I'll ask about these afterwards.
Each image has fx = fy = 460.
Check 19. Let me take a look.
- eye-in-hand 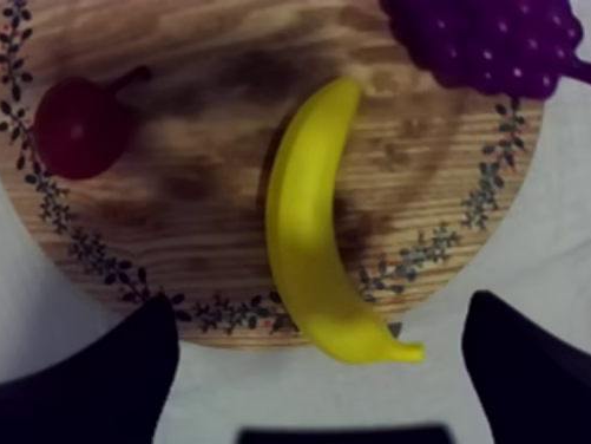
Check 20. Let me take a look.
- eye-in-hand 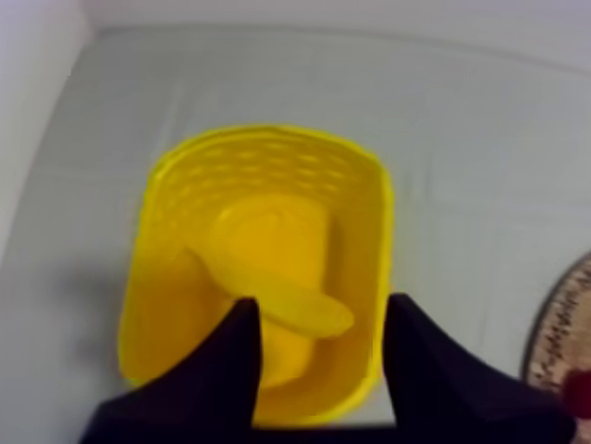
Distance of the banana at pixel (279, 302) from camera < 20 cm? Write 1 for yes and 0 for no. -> 0
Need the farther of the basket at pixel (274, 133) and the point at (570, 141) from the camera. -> point at (570, 141)
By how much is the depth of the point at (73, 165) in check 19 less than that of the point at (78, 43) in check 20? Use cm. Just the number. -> 35.9
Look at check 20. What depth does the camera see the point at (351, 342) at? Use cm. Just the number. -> 35.1
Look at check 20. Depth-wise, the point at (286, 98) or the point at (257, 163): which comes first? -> point at (257, 163)
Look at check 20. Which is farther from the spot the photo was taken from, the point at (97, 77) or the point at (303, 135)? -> point at (97, 77)
